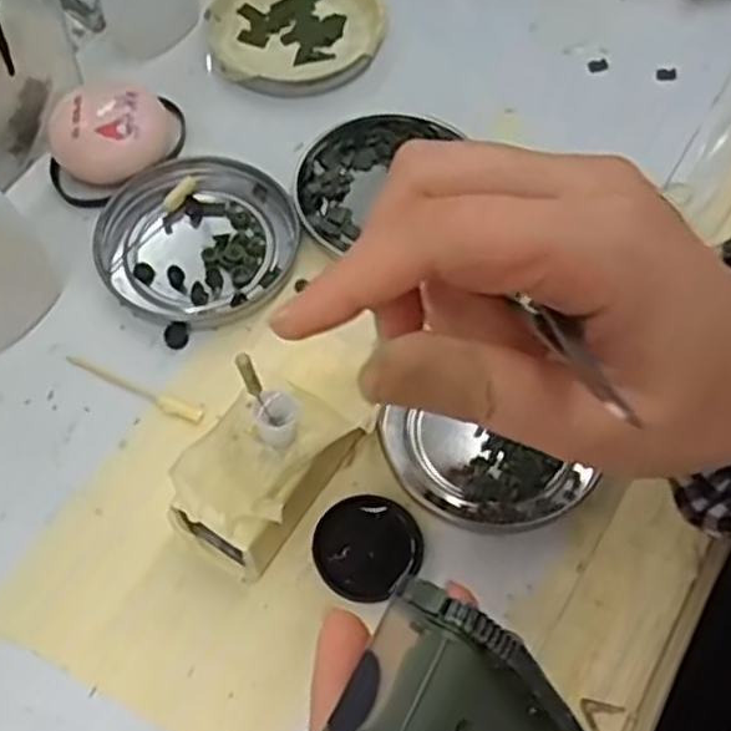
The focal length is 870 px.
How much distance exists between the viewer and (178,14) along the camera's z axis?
406 mm

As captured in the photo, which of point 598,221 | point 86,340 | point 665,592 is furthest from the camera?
point 86,340

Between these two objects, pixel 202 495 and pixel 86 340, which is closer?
pixel 202 495

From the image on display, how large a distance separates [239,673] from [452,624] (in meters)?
0.121

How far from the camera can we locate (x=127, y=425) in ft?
1.032

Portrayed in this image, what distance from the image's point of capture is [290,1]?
42.8 cm

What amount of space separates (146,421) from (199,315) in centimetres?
4.9

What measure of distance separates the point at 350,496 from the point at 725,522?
117mm

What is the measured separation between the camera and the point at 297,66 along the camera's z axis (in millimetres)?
407

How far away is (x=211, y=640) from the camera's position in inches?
10.94

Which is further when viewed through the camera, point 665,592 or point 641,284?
point 665,592

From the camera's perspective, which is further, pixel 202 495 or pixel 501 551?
pixel 501 551

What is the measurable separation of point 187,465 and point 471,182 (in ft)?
0.410

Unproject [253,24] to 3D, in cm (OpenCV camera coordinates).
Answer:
(-5.3, -16.1, 42.4)

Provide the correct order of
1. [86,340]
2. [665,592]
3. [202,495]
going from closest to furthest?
[202,495] → [665,592] → [86,340]

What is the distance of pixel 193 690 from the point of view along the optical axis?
0.270 m

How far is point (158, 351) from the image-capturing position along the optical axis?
1.084ft

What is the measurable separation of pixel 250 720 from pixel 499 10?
0.339 m

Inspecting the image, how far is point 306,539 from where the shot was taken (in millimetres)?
290

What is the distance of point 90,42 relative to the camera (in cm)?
41.5

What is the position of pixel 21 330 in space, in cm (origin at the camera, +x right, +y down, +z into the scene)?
(-13.3, -1.3, 33.4)

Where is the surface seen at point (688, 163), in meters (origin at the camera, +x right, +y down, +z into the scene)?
(0.137, -0.085, 0.385)

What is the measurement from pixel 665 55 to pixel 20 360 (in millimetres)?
312
